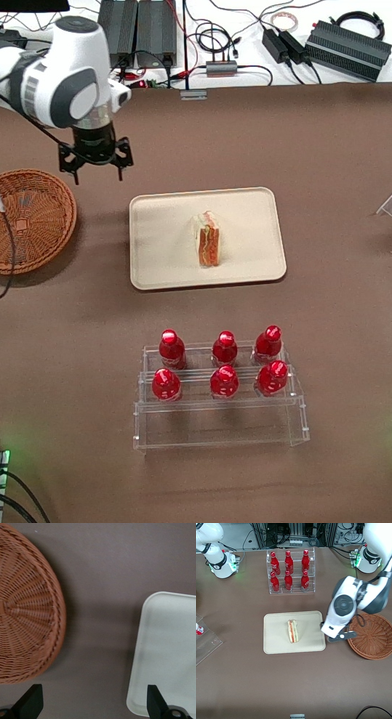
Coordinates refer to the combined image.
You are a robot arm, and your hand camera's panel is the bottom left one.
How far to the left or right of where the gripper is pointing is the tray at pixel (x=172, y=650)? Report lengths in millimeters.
134 mm right

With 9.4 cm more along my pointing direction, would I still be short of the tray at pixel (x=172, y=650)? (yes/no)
yes

